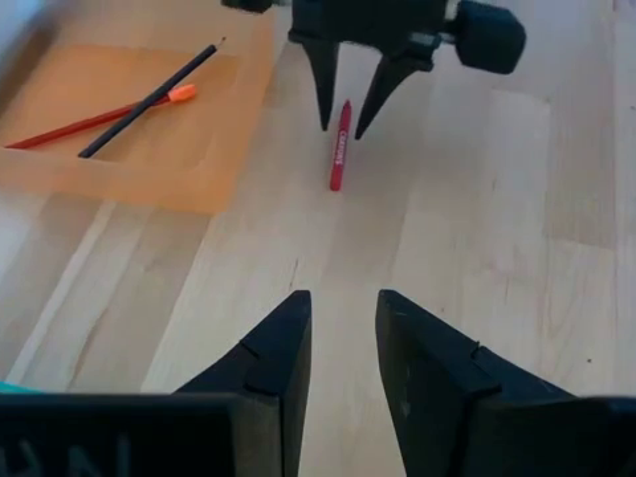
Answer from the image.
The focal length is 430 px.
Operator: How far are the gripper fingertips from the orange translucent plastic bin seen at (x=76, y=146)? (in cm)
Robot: Close to 35.1 centimeters.
